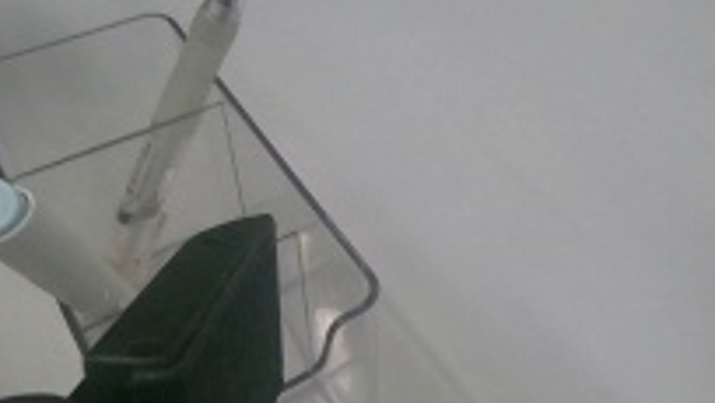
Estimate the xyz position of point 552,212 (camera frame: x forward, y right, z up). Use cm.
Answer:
(31.8, 8.3, -0.4)

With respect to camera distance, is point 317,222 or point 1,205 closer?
point 1,205

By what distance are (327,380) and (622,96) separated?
25.5 centimetres

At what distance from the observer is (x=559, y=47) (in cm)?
39.5

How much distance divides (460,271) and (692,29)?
216 mm

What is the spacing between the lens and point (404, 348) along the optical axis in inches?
10.80

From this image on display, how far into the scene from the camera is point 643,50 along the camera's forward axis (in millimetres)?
392

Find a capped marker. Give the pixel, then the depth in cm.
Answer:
[36,243], 14.3 cm

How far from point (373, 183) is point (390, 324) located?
72 millimetres

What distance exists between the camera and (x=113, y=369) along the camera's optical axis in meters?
0.069

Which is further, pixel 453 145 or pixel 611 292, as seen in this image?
pixel 453 145

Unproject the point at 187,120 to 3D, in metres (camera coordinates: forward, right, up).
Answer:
(0.214, -0.046, 0.022)

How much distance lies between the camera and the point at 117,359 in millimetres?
69

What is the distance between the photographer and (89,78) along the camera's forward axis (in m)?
0.238

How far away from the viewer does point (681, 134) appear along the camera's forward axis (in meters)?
0.349

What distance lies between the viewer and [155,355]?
0.070m

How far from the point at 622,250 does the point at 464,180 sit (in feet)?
0.240

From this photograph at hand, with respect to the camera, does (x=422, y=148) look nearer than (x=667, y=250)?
No
